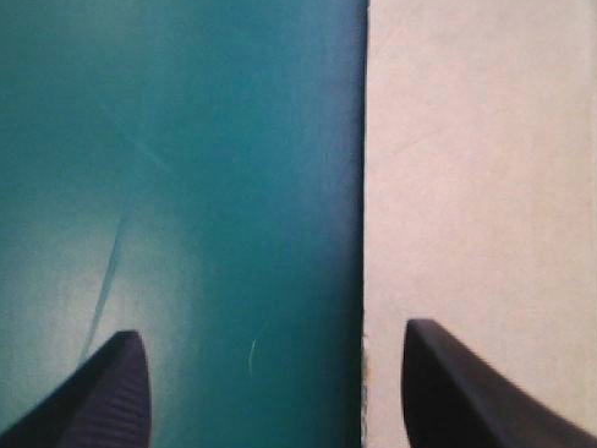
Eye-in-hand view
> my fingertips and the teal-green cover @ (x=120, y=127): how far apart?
0.188 m.
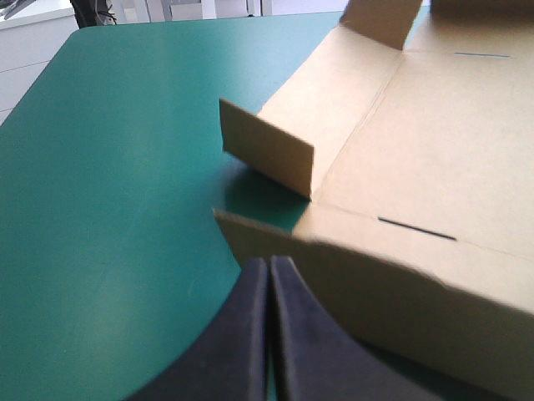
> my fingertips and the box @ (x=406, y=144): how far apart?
0.344 m.
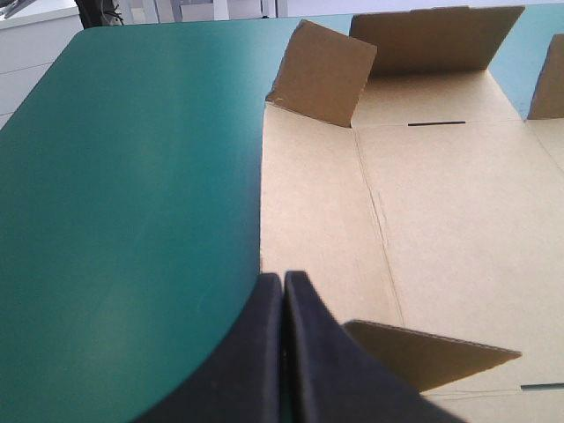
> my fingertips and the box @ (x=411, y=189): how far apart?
0.294 m.
